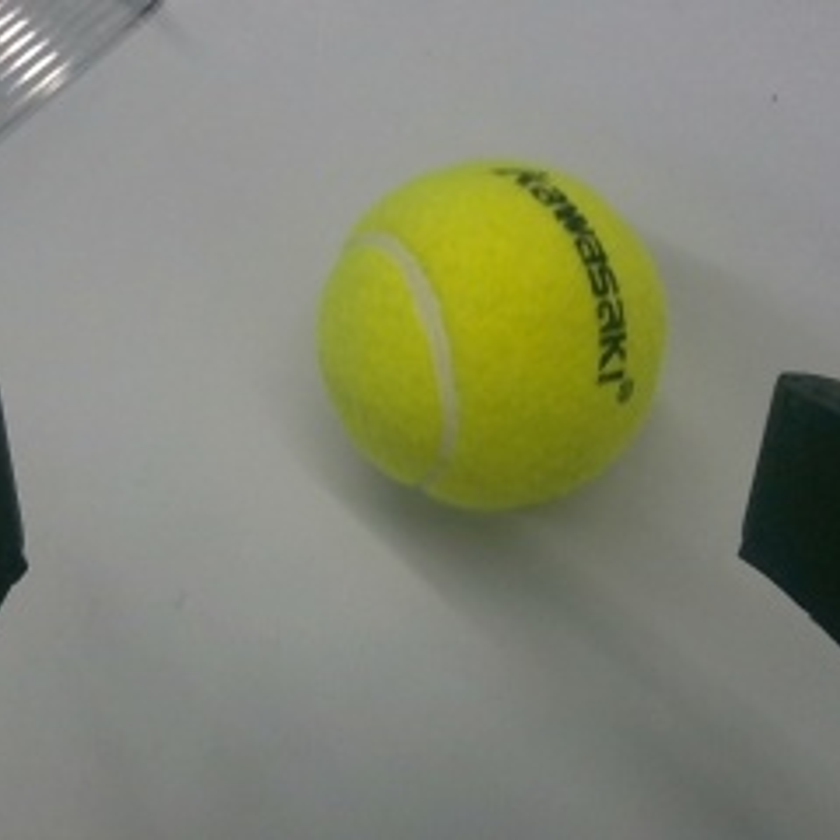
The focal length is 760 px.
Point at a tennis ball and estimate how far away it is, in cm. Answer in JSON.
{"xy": [491, 306], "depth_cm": 12.1}
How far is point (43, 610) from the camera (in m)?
0.188
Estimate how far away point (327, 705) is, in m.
0.162
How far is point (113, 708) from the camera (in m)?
0.173
